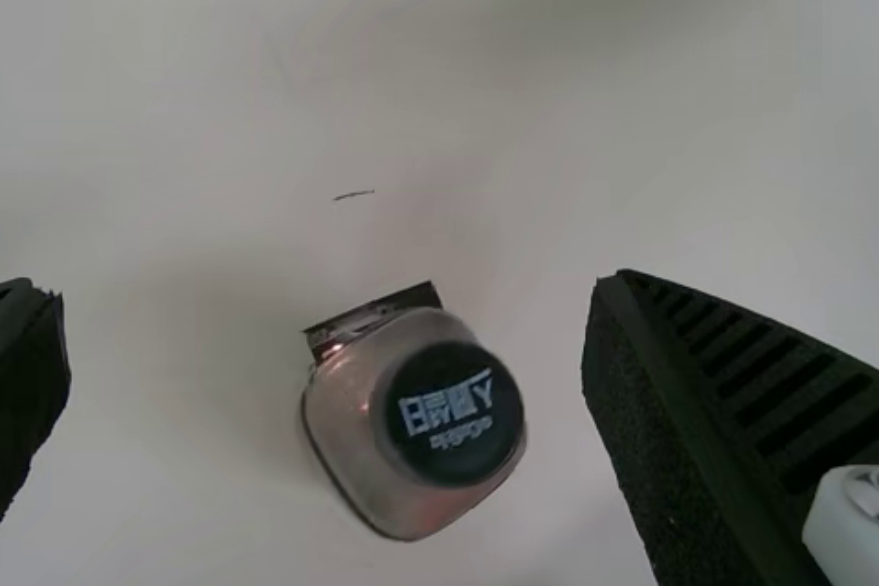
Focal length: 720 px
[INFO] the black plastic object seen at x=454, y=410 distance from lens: 0.188 m
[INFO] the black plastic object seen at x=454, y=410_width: 0.036 m
